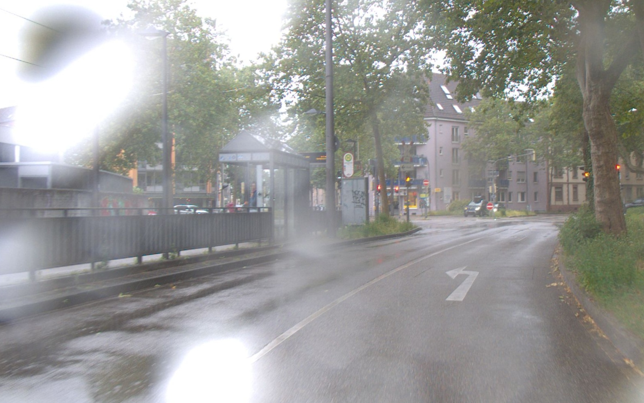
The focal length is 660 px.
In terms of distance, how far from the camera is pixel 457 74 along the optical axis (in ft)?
82.8

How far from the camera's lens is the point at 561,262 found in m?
13.4

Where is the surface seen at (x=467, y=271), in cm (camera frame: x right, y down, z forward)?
(274, 125, 1235)

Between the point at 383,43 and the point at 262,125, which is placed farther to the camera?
the point at 262,125

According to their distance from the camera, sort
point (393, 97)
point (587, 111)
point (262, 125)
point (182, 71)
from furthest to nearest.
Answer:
1. point (262, 125)
2. point (182, 71)
3. point (393, 97)
4. point (587, 111)

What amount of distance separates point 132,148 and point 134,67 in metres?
8.66

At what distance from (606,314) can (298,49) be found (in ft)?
80.5

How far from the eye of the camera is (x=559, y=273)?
38.0 feet

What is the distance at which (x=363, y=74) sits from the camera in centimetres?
3432

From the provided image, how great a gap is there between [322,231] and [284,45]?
15467 millimetres

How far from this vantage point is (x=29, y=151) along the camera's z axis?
112 feet

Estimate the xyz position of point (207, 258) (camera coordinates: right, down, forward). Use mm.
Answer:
(-2479, 1186, 14494)

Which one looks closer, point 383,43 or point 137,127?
point 383,43

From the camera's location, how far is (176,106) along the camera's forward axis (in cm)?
4646

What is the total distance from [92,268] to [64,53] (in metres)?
53.1

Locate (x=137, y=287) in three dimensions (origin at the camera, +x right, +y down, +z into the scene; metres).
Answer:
(-3.03, 1.35, 11.02)

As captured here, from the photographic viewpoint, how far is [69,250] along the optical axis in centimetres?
1041

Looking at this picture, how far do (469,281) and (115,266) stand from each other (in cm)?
599

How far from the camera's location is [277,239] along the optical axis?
19.7 m

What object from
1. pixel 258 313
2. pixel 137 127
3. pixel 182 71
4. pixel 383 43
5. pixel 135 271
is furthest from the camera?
pixel 182 71

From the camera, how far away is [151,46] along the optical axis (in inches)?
1807

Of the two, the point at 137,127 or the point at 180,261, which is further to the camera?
the point at 137,127

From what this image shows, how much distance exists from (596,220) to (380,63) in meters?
20.5
